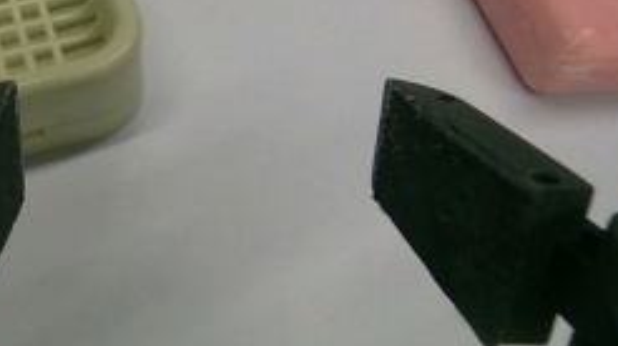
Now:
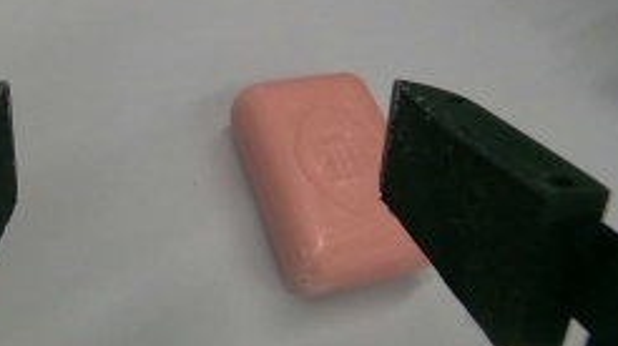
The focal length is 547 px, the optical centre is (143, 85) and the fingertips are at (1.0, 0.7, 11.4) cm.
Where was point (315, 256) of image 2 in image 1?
[578, 39]
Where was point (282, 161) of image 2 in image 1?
out of view
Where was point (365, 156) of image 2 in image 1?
out of view
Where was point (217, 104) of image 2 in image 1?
out of view
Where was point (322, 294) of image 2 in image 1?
[568, 92]
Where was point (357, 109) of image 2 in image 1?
out of view
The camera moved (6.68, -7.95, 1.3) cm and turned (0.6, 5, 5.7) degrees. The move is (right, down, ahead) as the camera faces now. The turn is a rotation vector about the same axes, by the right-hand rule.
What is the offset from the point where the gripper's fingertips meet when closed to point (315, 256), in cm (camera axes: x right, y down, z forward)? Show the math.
Match in image 1: (578, 39)
Lens distortion: small
Without the rotation = (578, 39) rotated by (-0.6, -5, -5.7) degrees = (499, 9)
Shift in y = 9 − 256 = -247 px
Pixels from centre = 9 − 85 = -76 px
Depth = (focal length × move down − pixels from centre × move ahead) ÷ shift = (547 × (-7.95) − (-76) × 1.3) ÷ (-247) = (-4348.65 − (-98.8)) ÷ (-247) = -4249.85 ÷ (-247) = 17.2 cm
Right of the camera = (x − centre x) × depth ÷ focal length = (315 − 143) × 17.2 ÷ 547 = 5.4 cm
Down from the camera = (y − centre y) × depth ÷ focal length = (256 − 85) × 17.2 ÷ 547 = 5.4 cm
Offset = (right, down, depth) − fingertips = (5.4, 5.4, 17.2) − (1.0, 0.7, 11.4) = (4.4, 4.7, 5.8) cm
Between the fingers? no
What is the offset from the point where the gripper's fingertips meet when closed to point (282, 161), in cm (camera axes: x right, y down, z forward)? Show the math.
Match in image 1: out of view, so can't triangulate
Depth ≈ 18.9 cm
Right of the camera = (x − centre x) × depth ÷ focal length = (282 − 143) × 18.9 ÷ 547 = 4.8 cm
Down from the camera = (y − centre y) × depth ÷ focal length = (161 − 85) × 18.9 ÷ 547 = 2.6 cm
Offset = (right, down, depth) − fingertips = (4.8, 2.6, 18.9) − (1.0, 0.7, 11.4) = (3.8, 1.9, 7.5) cm
Between the fingers? no
